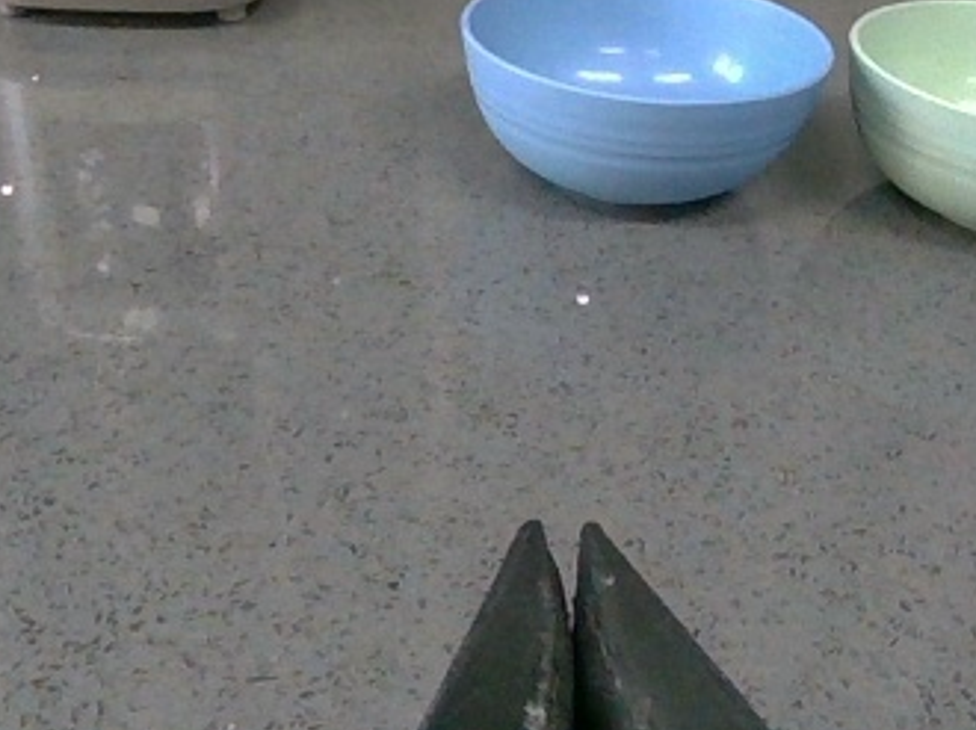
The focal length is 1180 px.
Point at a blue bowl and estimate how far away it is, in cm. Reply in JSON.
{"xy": [607, 116], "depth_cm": 37.5}
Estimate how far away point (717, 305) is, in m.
0.38
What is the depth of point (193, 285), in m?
0.38
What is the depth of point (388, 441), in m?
0.31
